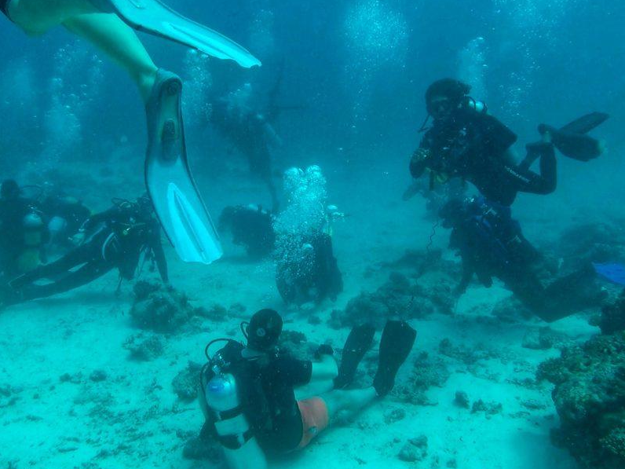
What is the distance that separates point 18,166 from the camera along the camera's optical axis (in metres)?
21.8

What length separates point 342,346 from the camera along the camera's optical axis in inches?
258

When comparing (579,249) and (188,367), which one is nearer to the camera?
(188,367)

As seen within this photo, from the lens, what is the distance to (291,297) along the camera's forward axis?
26.1 ft

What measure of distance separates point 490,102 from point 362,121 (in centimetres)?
1972

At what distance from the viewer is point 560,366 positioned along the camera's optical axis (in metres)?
4.21

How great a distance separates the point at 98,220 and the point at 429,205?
11.5m

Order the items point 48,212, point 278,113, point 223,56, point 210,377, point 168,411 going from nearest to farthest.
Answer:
point 223,56 < point 210,377 < point 168,411 < point 48,212 < point 278,113

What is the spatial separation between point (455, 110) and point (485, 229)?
6.39 feet

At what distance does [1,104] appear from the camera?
118 ft

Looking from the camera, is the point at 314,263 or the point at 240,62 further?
the point at 314,263

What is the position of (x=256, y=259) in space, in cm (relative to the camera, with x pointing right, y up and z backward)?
(-148, -66, -1078)

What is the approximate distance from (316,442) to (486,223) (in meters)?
4.05

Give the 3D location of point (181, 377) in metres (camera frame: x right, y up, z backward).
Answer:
(-1.70, -1.86, -5.37)

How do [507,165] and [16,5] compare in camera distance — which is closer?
[16,5]

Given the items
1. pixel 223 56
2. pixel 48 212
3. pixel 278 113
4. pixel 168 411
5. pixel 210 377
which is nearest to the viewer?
pixel 223 56

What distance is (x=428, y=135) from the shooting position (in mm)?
5582

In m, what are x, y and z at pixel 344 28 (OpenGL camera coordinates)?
(4.58, 29.42, -57.14)

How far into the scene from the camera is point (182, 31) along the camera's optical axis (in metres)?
2.23

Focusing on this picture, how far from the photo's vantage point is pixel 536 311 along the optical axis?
6.34 metres

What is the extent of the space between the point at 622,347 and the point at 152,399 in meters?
5.25

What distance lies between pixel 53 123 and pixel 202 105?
48.9 feet

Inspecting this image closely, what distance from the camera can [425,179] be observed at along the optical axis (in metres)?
14.9
